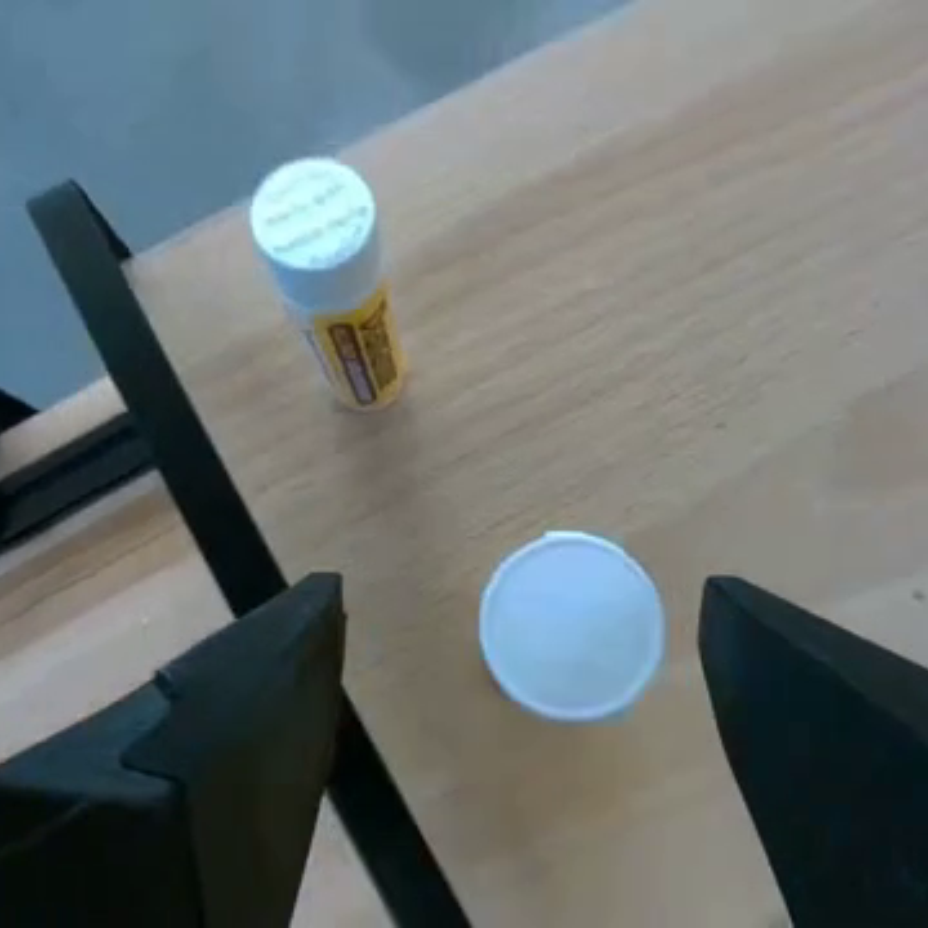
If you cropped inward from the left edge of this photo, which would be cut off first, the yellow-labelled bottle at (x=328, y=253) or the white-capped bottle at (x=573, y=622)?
the yellow-labelled bottle
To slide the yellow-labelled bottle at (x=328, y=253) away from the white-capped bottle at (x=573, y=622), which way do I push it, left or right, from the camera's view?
left
